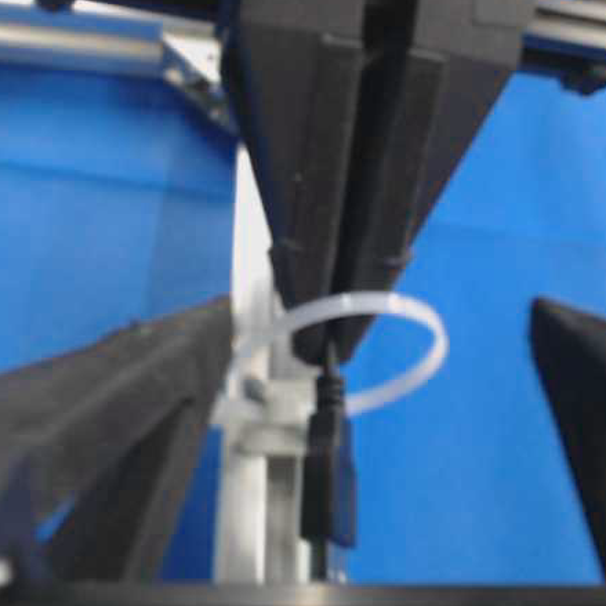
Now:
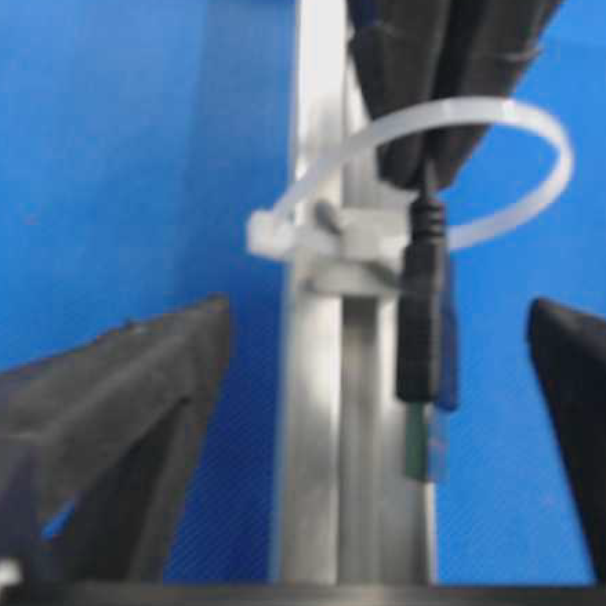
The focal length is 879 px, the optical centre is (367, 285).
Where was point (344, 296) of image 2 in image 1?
[268, 455]
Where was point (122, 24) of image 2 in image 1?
[86, 226]
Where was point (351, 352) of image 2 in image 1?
[275, 504]
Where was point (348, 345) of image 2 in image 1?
[273, 498]
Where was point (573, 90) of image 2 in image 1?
[473, 270]
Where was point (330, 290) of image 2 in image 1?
[257, 450]
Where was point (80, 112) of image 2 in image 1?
[49, 302]
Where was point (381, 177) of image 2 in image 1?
[296, 355]
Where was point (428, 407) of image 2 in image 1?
[330, 546]
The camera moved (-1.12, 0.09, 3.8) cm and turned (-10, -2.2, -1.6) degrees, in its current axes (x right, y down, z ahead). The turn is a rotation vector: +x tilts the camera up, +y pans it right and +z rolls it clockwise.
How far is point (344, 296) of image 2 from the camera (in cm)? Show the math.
Match in image 1: (268, 455)
Lens distortion: small
Without the rotation = (268, 455) rotated by (10, 2.2, 1.6) degrees = (301, 297)
Disparity in x = 301 - 344 = -43 px
Pixels from centre = 301 - 367 = -66 px
Depth = (focal length * move right - pixels from centre * move ahead) / disparity = (879 * (-1.12) - (-66) * 3.8) / (-43) = (-984.48 - (-250.8)) / (-43) = -733.68 / (-43) = 17.1 cm
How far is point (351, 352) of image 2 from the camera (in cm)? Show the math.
Match in image 1: (275, 504)
Lens distortion: small
Without the rotation = (275, 504) rotated by (10, 2.2, 1.6) degrees = (307, 344)
Disparity in x = 307 - 351 = -44 px
Pixels from centre = 307 - 367 = -60 px
Depth = (focal length * move right - pixels from centre * move ahead) / disparity = (879 * (-1.12) - (-60) * 3.8) / (-44) = (-984.48 - (-228)) / (-44) = -756.48 / (-44) = 17.2 cm
